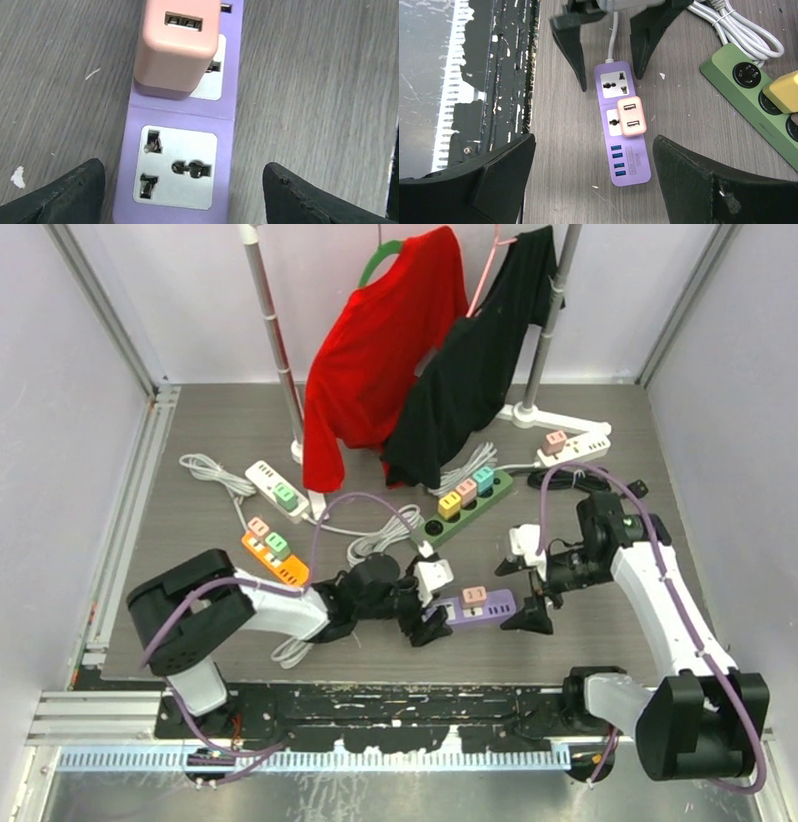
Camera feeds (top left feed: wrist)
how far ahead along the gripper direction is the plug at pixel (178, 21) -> 2.1 centimeters from the fingertips.
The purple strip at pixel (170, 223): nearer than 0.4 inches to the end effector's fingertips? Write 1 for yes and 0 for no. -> 0
